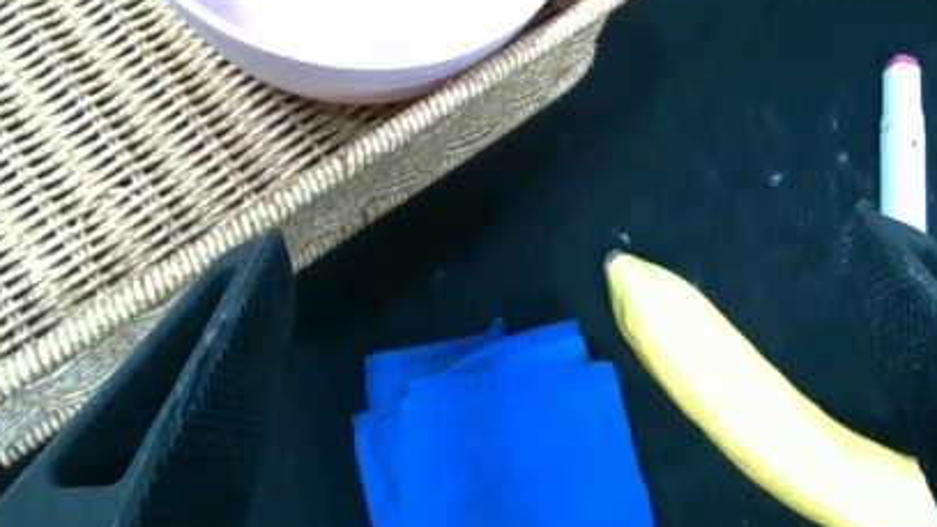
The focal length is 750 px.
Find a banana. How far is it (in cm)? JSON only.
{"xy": [774, 422], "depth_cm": 26.6}
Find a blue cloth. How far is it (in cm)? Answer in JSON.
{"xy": [509, 502], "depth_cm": 23.3}
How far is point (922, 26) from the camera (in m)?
0.360
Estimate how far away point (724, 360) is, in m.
0.270
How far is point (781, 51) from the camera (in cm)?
34.1
